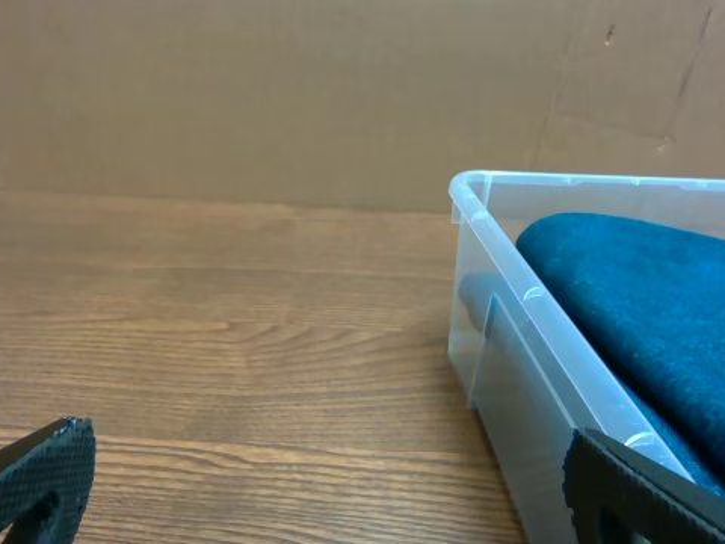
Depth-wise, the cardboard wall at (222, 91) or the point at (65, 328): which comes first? the point at (65, 328)
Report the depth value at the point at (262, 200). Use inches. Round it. about 24 in
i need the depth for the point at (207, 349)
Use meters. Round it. about 0.36 m
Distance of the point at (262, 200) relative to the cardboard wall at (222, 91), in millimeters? about 136 mm
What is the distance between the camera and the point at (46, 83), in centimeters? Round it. about 53 cm
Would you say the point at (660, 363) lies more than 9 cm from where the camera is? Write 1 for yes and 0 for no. 1
